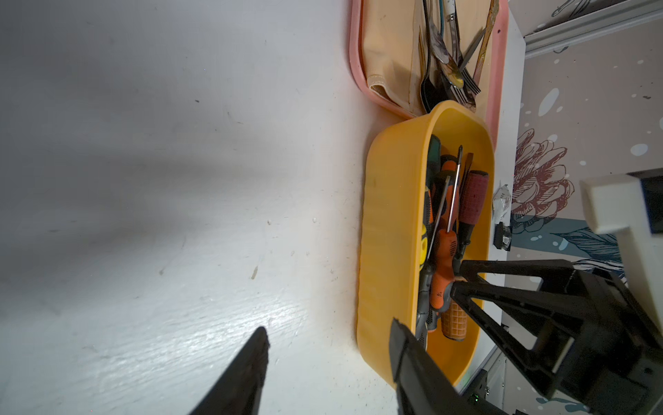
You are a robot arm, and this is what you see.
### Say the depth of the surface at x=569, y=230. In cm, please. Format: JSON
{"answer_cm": 57.5}

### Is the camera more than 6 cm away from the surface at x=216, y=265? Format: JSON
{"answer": true}

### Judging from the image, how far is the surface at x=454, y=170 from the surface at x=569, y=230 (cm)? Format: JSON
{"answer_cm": 57.6}

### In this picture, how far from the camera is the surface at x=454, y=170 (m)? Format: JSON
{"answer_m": 0.247}

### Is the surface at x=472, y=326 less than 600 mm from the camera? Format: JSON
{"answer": true}

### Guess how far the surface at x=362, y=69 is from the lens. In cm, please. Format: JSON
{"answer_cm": 18.9}

